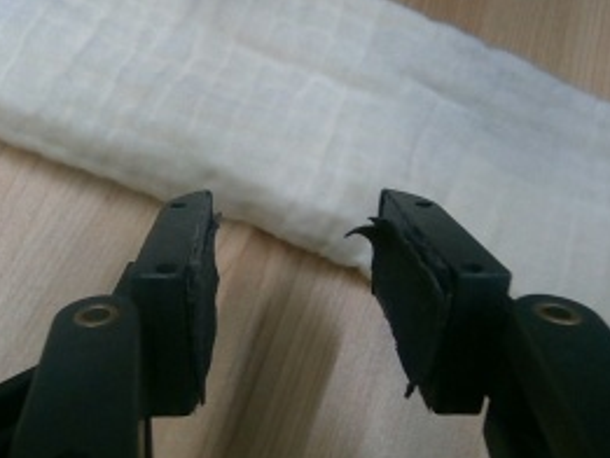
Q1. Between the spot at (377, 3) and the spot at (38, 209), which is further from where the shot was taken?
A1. spot at (377, 3)

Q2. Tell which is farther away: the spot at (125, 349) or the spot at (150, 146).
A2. spot at (150, 146)

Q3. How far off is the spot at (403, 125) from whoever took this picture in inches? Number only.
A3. 5

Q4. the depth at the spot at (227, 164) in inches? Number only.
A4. 4

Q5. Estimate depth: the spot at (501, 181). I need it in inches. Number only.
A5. 5

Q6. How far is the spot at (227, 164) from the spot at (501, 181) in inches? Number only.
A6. 3

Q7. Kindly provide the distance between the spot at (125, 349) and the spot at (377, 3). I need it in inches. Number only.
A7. 5

